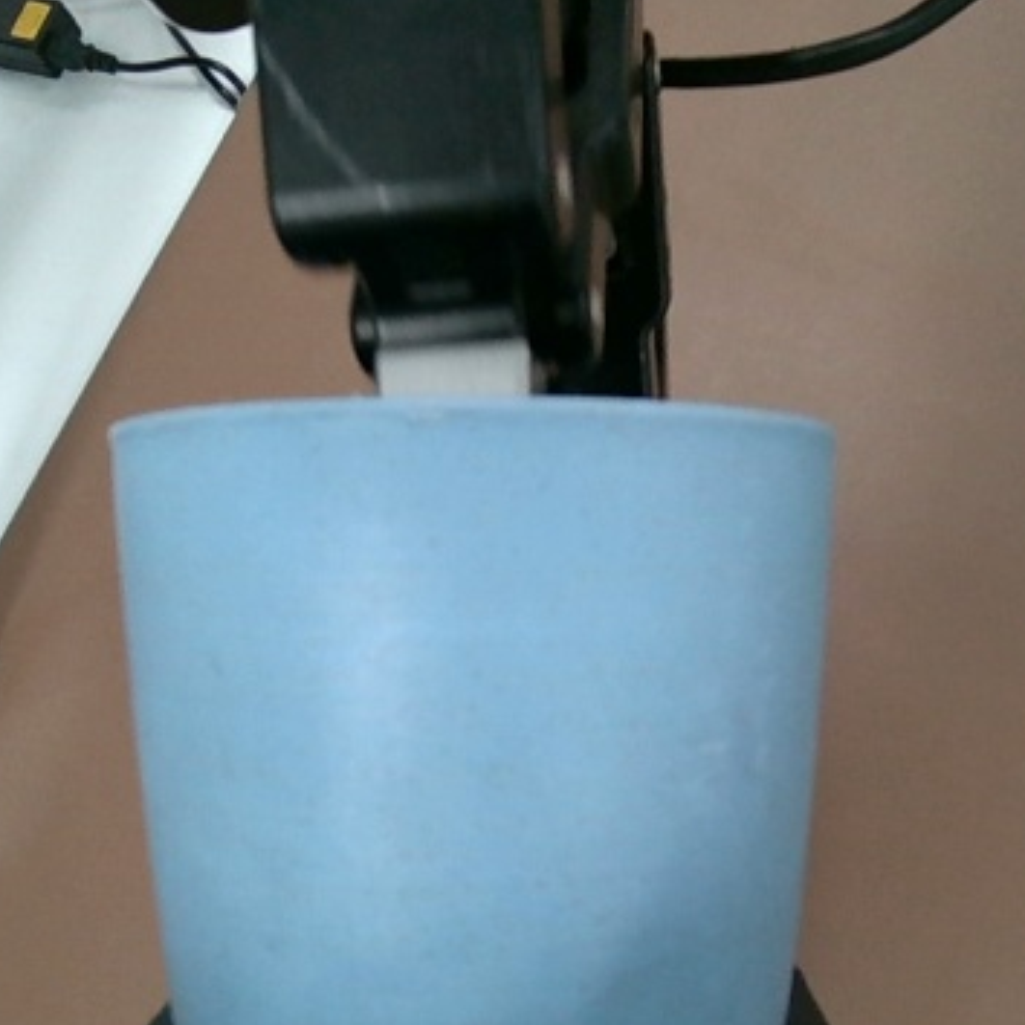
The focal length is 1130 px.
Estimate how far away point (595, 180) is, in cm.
12.9
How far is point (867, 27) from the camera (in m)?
0.704
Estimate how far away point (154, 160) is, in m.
0.760
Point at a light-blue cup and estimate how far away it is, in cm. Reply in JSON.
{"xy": [479, 658], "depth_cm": 9.2}
